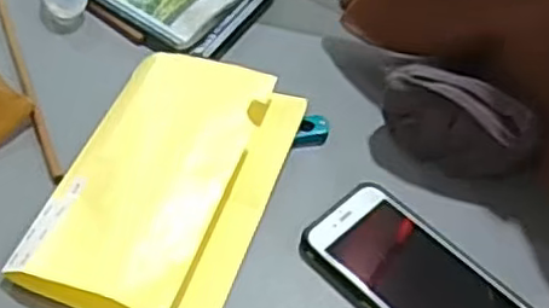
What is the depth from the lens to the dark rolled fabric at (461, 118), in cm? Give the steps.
Edges: (383, 96), (538, 151)
Real size across the line of sight: about 10.8 cm
Size in the image = sqrt((538 - 383)^2 + (151 - 96)^2) = 164 px
Focal length: about 790 px
Depth = focal length * real size / size in the image = 790 * 10.8 / 164 = 52.0 cm
